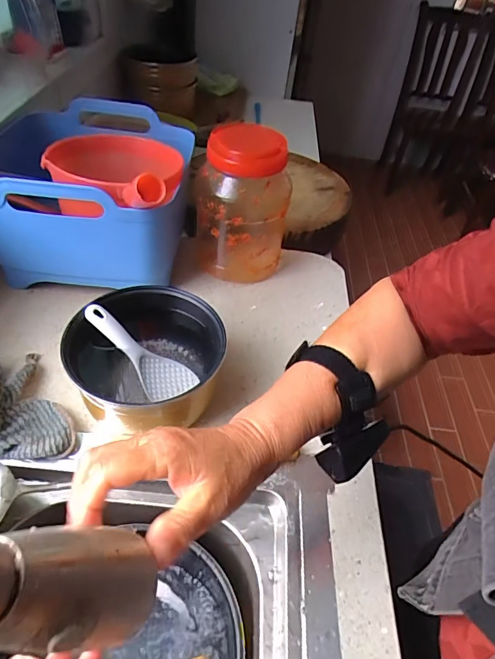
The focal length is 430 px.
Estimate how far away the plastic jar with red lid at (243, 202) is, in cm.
71.2
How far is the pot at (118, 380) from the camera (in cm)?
54.2
